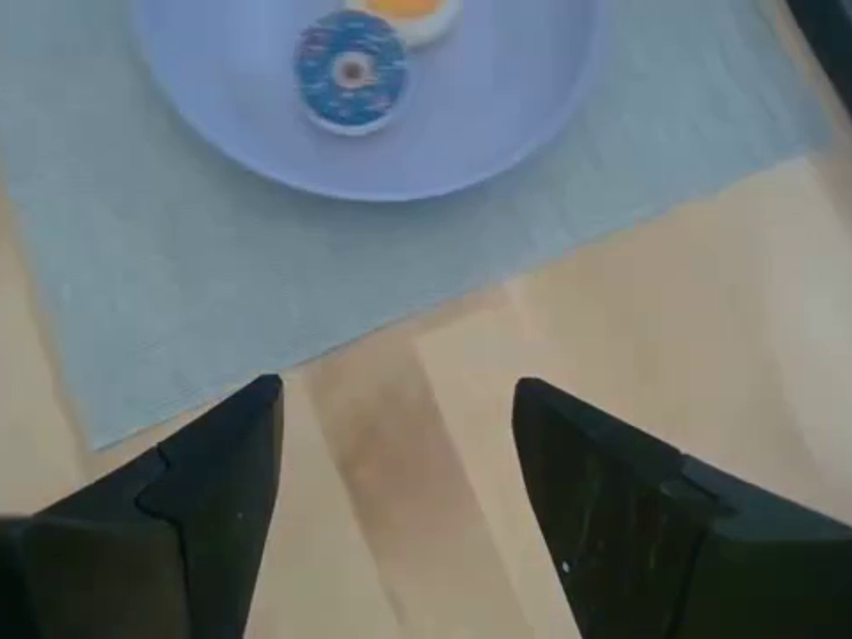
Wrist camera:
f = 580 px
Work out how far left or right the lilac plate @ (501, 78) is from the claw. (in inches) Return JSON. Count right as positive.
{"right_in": 2.3}
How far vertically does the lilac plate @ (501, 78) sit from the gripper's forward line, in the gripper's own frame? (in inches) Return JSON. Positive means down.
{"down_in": -2.6}
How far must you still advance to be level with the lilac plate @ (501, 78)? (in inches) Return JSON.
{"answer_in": 7.3}
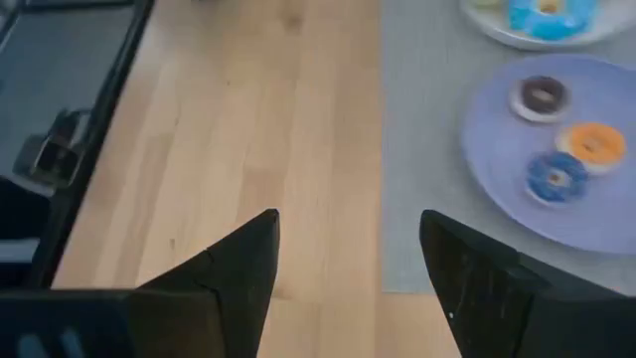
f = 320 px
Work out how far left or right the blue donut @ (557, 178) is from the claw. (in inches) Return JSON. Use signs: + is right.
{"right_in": 7.9}
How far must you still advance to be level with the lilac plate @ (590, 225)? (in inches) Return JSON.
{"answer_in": 6.0}
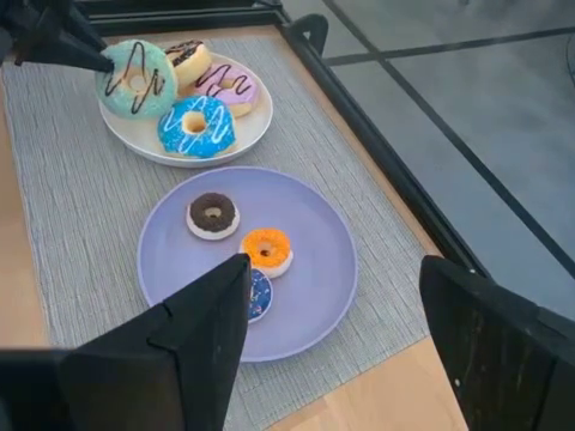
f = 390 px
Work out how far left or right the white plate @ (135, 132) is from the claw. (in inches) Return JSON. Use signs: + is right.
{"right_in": -7.4}
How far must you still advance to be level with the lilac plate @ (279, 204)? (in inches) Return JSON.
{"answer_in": 11.7}
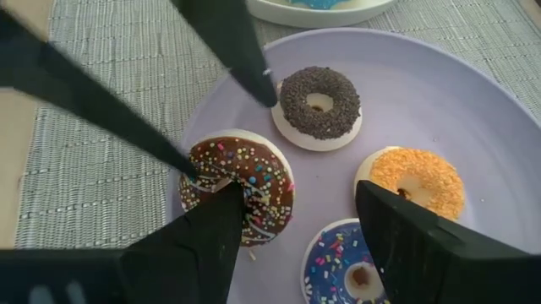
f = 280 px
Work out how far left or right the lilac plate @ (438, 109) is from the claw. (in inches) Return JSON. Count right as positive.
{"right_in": 3.7}
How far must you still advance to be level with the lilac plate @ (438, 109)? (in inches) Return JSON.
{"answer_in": 2.9}
